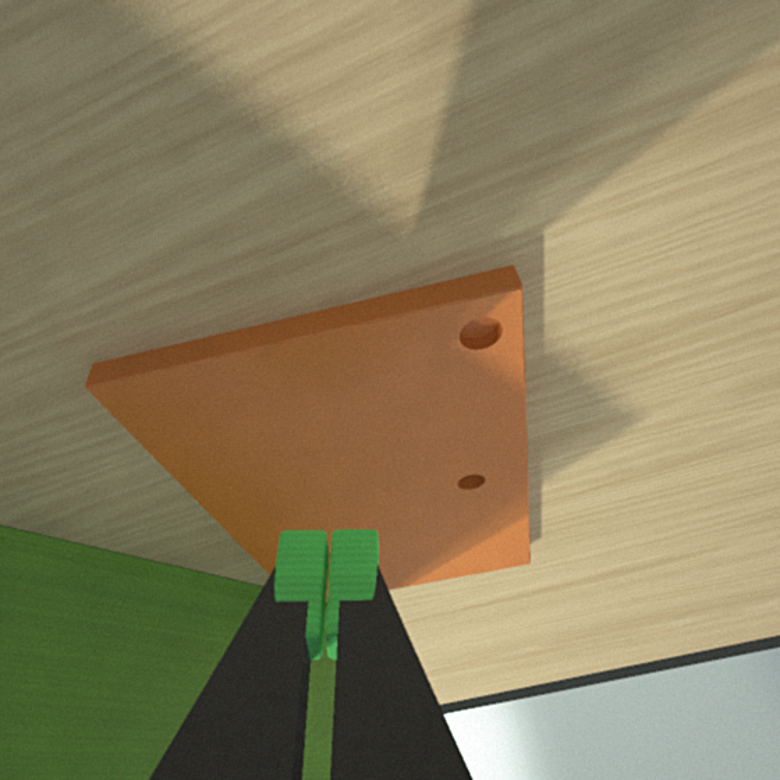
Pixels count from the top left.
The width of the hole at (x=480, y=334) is 10 mm.
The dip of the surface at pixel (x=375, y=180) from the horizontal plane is 0 deg.
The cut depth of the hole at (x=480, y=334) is 4 mm.
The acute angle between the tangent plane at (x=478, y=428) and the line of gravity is 90 deg.
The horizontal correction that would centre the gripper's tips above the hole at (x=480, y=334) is 48 mm.
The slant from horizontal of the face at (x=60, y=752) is 90 deg.
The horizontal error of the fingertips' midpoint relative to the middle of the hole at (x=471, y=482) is 55 mm.
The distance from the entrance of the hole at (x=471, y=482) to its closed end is 4 mm.
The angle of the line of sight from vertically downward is 48 deg.
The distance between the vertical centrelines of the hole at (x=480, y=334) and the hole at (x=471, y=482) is 64 mm.
